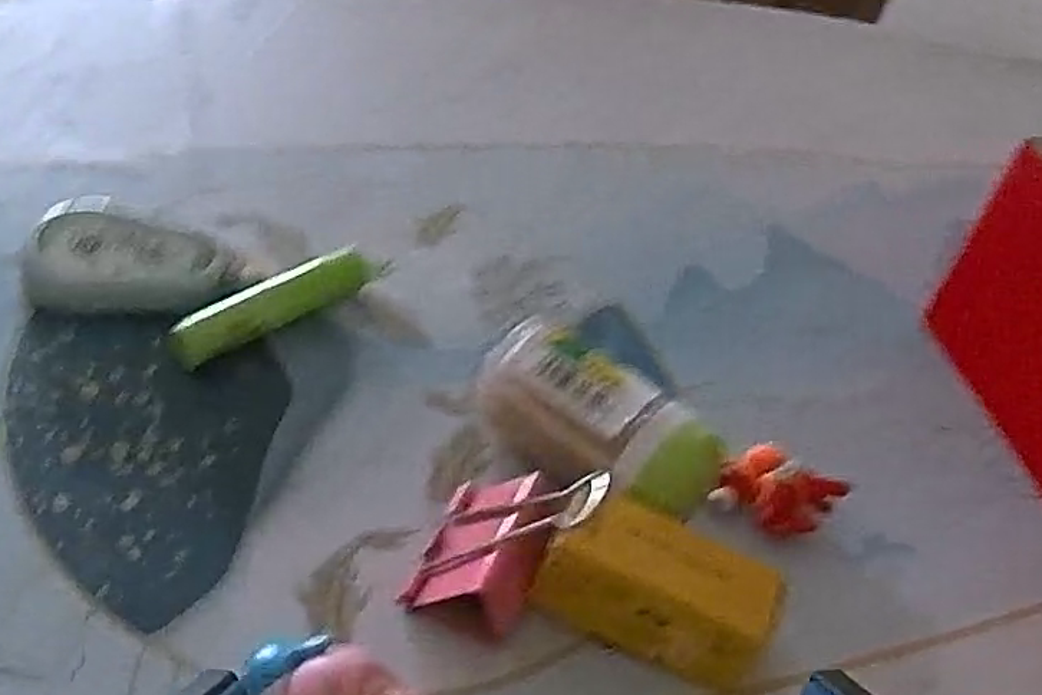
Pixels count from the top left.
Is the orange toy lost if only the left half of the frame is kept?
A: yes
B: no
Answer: A
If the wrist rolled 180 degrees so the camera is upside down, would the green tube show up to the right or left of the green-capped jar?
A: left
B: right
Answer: B
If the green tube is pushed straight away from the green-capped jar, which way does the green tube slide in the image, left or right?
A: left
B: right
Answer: A
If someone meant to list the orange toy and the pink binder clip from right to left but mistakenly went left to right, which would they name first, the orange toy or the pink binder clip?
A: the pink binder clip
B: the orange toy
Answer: A
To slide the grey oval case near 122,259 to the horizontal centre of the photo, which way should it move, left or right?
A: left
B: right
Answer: B
